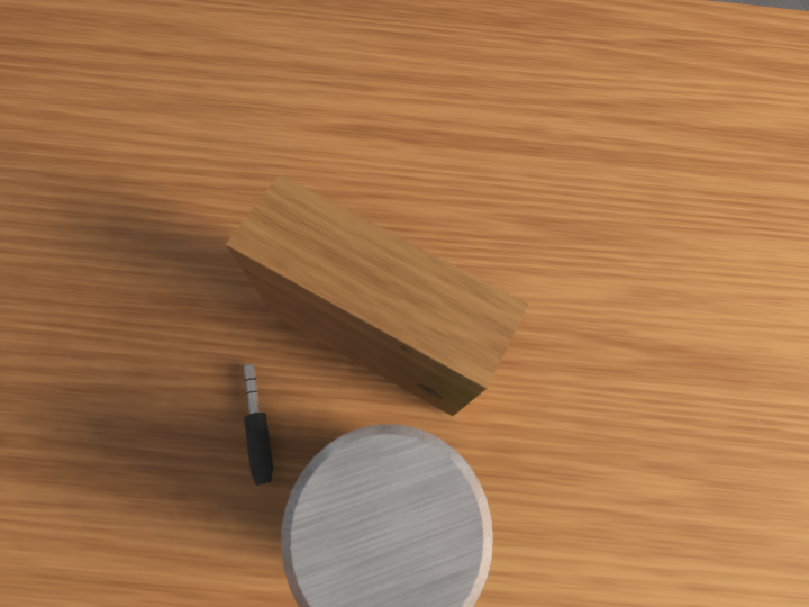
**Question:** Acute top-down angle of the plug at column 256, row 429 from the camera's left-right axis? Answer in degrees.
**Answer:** approximately 77°

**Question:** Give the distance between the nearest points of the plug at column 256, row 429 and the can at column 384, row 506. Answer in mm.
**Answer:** approximately 28 mm

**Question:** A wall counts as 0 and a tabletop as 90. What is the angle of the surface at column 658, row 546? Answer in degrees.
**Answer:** approximately 90°

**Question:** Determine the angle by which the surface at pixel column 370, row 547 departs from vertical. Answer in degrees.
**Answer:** approximately 90°

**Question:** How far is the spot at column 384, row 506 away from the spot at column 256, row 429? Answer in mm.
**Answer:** approximately 125 mm

